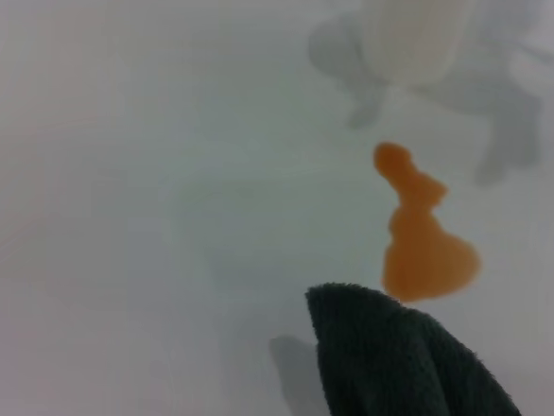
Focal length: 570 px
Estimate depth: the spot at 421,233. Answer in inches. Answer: 10.7 inches
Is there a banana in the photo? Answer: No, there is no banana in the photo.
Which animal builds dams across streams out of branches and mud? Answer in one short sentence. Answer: Beavers build dams out of branches and mud.
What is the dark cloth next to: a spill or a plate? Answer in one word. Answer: Spill
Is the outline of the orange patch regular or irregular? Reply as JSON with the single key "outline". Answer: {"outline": "irregular"}
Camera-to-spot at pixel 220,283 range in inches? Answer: 10.1 inches
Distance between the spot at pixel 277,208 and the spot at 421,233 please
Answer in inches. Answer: 2.7 inches
